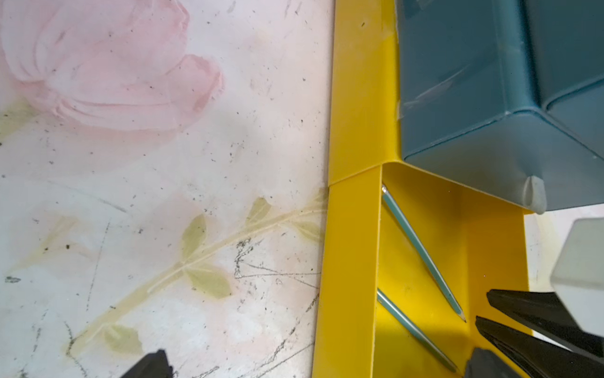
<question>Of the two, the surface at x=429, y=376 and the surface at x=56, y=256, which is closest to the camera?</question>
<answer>the surface at x=56, y=256</answer>
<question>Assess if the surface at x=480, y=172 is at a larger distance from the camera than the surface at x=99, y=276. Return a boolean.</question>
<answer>true</answer>
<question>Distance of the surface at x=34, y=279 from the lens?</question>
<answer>155 millimeters</answer>
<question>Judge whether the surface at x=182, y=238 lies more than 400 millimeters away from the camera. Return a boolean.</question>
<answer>false</answer>
